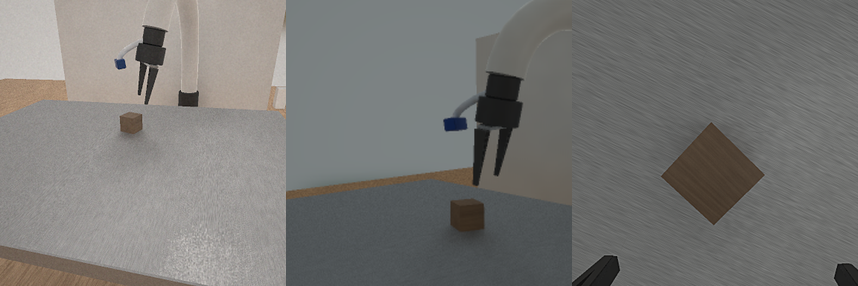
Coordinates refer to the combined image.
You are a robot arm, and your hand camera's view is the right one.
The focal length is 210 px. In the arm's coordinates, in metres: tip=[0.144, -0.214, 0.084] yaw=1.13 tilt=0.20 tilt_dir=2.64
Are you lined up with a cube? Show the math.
Cube: pixel (712, 173)
Going straight down, the gripper lands at: (725, 206)
Error right in the picture ≈ -0.009 m
Error up in the picture ≈ 0.037 m
Picture right, in the arm's axes = (cos(yaw), sin(yaw)) = (cos(1.13), sin(1.13)) = (0.427, 0.904)
Picture up, in the arm's axes = (-sin(yaw), cos(yaw)) = (-0.904, 0.427)
Move = error right * picture right + error up * picture up = -0.009 * (0.427, 0.904) + 0.037 * (-0.904, 0.427) = (-0.037, 0.008) m
Goal = tip + move = (0.144, -0.214) + (-0.037, 0.008) = (0.107, -0.206) m
Length of the move = sqrt((-0.037)^2 + 0.008^2) = 0.038 m
Lined up (within 0.02 m)? 0.038 >= 0.02, so no
